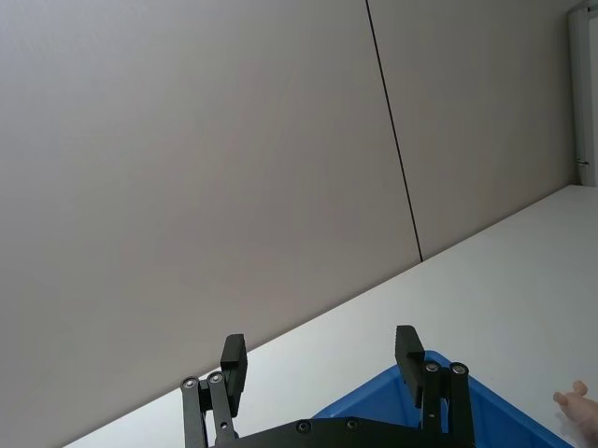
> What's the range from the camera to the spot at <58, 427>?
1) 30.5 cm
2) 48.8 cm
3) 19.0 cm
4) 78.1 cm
2
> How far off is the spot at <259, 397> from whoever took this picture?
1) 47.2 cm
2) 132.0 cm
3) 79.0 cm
1
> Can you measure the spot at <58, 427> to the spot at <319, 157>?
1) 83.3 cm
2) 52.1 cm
2
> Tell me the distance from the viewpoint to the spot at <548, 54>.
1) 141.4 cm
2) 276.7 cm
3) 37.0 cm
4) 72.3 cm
4
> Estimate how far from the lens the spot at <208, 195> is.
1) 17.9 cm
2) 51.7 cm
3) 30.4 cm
2
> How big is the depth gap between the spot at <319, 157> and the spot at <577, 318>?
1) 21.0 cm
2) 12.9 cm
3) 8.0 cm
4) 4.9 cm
2
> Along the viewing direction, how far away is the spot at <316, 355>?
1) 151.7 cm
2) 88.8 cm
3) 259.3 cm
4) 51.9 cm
4
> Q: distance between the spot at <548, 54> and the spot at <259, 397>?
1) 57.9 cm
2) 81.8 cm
2
